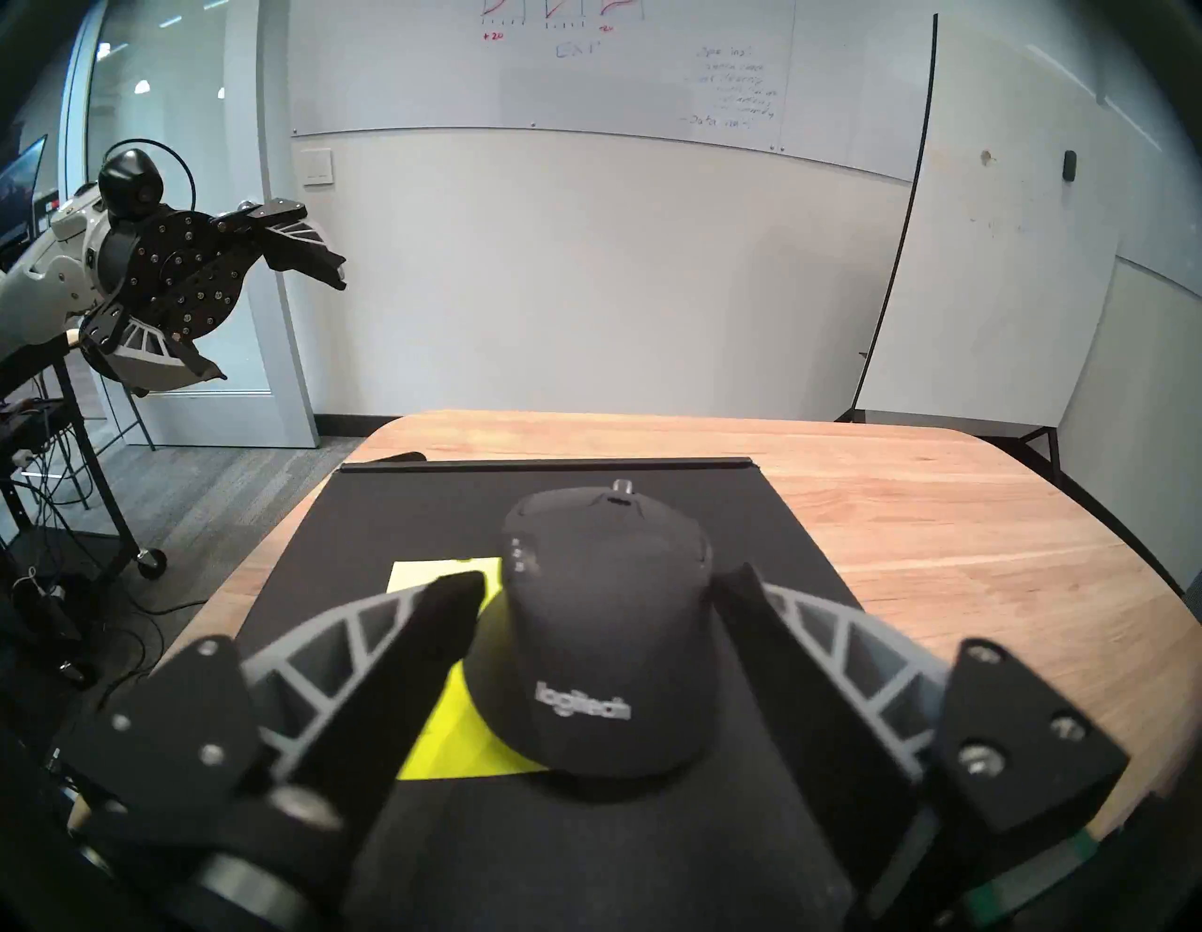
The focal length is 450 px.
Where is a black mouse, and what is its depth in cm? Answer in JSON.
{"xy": [590, 664], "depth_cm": 9.8}
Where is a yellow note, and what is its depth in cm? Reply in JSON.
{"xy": [457, 745], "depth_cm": 10.6}
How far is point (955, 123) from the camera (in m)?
1.21
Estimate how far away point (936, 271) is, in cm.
147.6
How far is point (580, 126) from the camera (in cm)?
146.3
